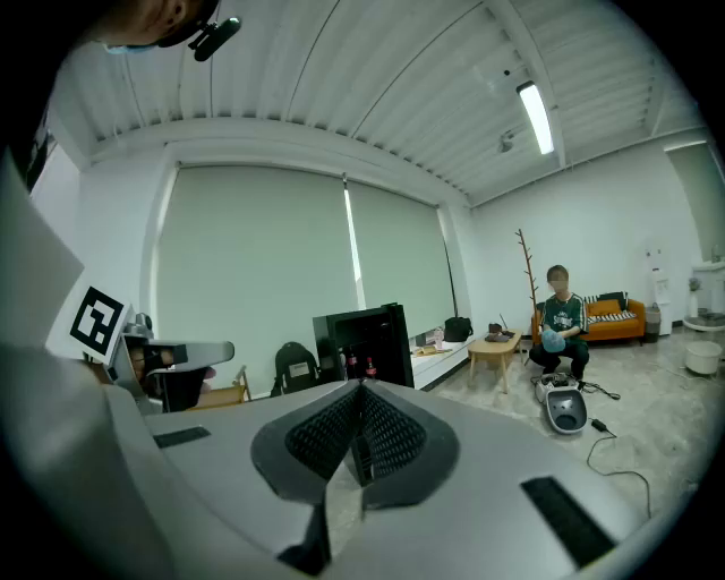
(1) Determine the distance from the spot at pixel (238, 330) to the spot at pixel (408, 245). Give it in centimeters. A rough figure will do.
Solution: About 207 centimetres, straight-line.
(2) what is distance between the spot at pixel (417, 244) and the spot at pixel (337, 326)
Give it in centimeters. A rough figure will do.
Solution: It's about 186 centimetres.
(3) how far apart the spot at pixel (503, 237) and the spot at pixel (238, 168)
Give it in centimeters. A rough figure will do.
Solution: approx 416 centimetres
(4) The spot at pixel (408, 245) is how far from the camera? Give it in centimeters. A rough figure will do.
Solution: Roughly 215 centimetres.
